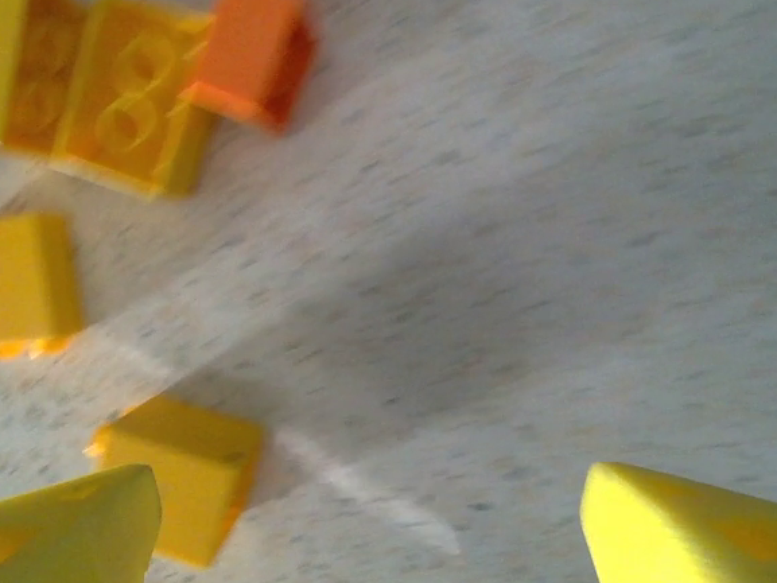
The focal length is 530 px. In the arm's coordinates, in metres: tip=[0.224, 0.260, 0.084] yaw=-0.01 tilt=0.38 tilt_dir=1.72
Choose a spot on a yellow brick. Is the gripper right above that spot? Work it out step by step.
Yellow brick: pixel (186, 475)
Where the gripper would land: (383, 385)
Error right in the image ≈ -0.054 m
Error up in the image ≈ -0.019 m
Image right, in the arm's axes = (cos(yaw), sin(yaw)) = (cos(-0.01), sin(-0.01)) = (1.000, -0.010)
Image up, in the arm's axes = (-sin(yaw), cos(yaw)) = (0.010, 1.000)
Move = error right × image right + error up × image up = -0.054 × (1.000, -0.010) + (-0.019) × (0.010, 1.000) = (-0.054, -0.018) m
Target = tip + move = (0.224, 0.260) + (-0.054, -0.018) = (0.170, 0.242) m
Length of the move = √((-0.054)² + (-0.018)²) = 0.057 m
Lined up (within 0.02 m)? 0.057 ≥ 0.02, so no
